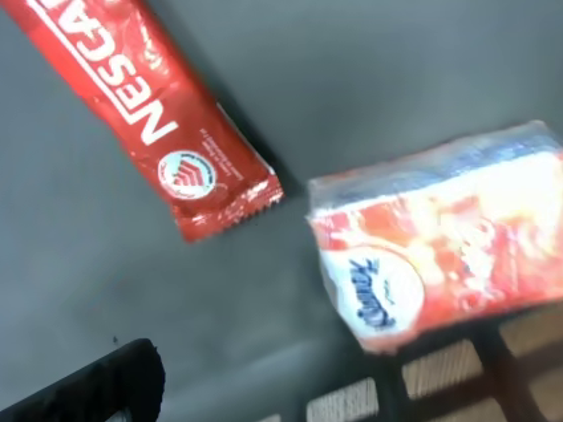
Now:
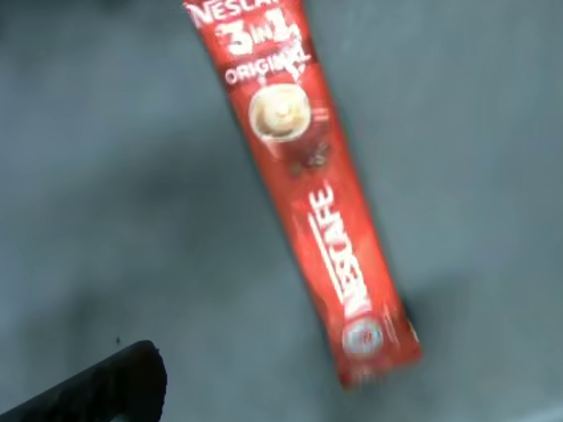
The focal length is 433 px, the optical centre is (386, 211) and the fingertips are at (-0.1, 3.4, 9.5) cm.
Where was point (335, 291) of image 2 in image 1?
[118, 111]
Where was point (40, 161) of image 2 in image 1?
out of view
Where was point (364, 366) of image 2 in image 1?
[201, 213]
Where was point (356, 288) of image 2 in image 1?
[150, 103]
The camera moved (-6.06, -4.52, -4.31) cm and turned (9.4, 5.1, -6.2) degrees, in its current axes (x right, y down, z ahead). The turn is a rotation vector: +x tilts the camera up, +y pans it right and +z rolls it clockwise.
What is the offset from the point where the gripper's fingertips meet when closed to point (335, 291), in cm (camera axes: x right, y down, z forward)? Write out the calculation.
Match in image 1: (118, 111)
Lens distortion: small
With the camera's turn undone = (118, 111) rotated by (-9.4, -5.1, 6.2) degrees = (80, 149)
Shift in x = 80 - 335 = -255 px
Pixels from centre = 80 - 386 = -306 px
Depth = (focal length * move right - pixels from centre * move ahead) / shift = (433 * (-6.06) - (-306) * (-4.31)) / (-255) = (-2623.98 - 1318.86) / (-255) = -3942.84 / (-255) = 15.5 cm
Right of the camera = (x - centre x) * depth / focal length = (335 - 386) * 15.5 / 433 = -1.8 cm
Down from the camera = (y - centre y) * depth / focal length = (291 - 211) * 15.5 / 433 = 2.9 cm
Offset = (right, down, depth) - fingertips = (-1.8, 2.9, 15.5) - (-0.1, 3.4, 9.5) = (-1.7, -0.5, 6.0) cm
If I closed now, would that point be between the fingertips? no
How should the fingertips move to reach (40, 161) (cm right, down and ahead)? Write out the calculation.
Match in image 1: out of view, so can't triangulate
Depth by eye ~ 13.3 cm
Right of the camera ~ -10.8 cm
Down from the camera ~ -1.6 cm
Offset = (right, down, depth) - fingertips = (-10.8, -1.6, 13.3) - (-0.1, 3.4, 9.5) = (-10.7, -5.0, 3.8) cm
If I closed now, would that point be between the fingertips? no
